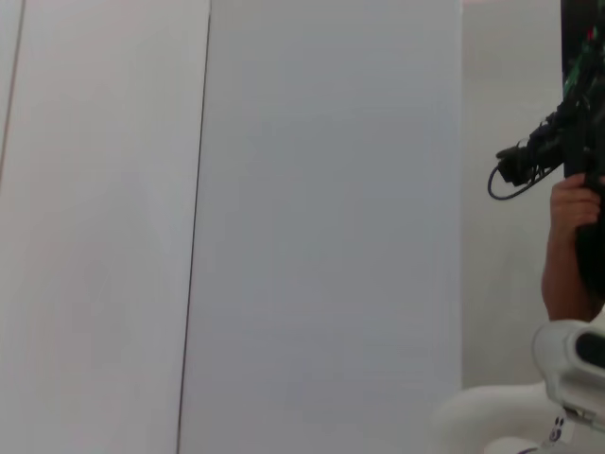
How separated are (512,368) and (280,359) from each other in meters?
0.97

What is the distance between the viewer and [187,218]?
799 mm

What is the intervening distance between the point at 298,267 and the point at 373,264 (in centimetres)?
10.2

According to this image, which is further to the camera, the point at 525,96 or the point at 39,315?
the point at 525,96

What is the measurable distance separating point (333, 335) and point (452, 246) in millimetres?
197

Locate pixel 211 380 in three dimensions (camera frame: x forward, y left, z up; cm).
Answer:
(77.1, 11.3, -20.2)

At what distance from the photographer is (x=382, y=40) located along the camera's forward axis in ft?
2.68

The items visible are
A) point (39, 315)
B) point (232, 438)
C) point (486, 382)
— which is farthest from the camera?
point (486, 382)

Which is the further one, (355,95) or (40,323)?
(355,95)

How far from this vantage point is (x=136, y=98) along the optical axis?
68.5 cm

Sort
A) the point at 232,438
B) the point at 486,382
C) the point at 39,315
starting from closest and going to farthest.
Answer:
the point at 39,315 < the point at 232,438 < the point at 486,382

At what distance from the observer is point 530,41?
169.3cm

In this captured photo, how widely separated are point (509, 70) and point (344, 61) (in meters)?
1.05

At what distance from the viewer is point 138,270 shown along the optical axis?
691 millimetres

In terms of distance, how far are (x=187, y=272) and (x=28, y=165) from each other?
31.0 cm

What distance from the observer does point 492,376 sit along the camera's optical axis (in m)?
1.52

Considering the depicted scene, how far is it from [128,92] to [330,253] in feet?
1.07

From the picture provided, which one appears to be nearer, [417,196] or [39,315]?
[39,315]

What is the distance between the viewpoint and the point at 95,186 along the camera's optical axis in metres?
0.61

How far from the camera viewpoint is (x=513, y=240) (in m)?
1.56

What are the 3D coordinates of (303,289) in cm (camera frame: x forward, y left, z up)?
(77.4, -1.0, -8.2)

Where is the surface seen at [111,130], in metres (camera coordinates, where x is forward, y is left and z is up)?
(0.639, 0.204, 0.109)

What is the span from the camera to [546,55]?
1.68 metres
